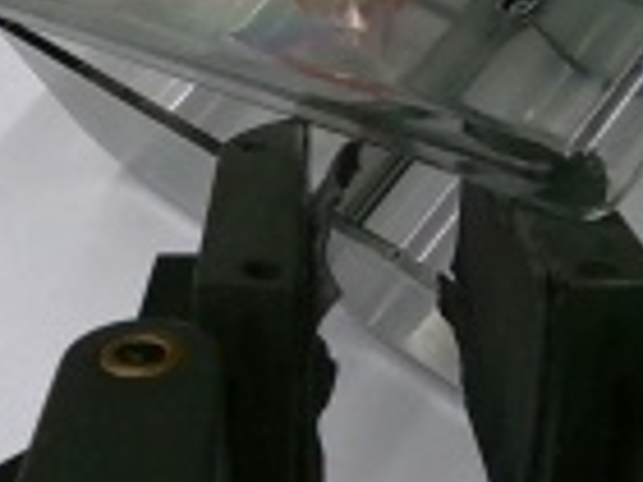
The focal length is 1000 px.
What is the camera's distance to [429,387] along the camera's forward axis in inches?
6.31

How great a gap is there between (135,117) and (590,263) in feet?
0.28

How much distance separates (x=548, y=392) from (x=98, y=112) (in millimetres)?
109

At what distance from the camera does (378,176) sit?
0.590ft

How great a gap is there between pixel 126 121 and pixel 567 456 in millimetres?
100

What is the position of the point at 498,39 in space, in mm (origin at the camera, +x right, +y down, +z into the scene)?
(31, -35, 173)

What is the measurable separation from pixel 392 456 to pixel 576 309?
0.272ft

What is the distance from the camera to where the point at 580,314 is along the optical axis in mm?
79

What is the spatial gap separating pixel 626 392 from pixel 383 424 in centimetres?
8.1

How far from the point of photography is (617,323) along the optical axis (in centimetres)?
8.0

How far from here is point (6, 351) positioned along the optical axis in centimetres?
18.6

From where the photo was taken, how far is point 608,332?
8.0 centimetres

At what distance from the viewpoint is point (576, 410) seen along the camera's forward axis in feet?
0.27

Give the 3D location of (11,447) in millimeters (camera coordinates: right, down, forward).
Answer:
(-54, 36, 175)

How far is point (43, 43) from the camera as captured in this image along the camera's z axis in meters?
0.16

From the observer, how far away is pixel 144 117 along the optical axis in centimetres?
14.3

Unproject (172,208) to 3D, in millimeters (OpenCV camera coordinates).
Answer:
(-28, -6, 191)
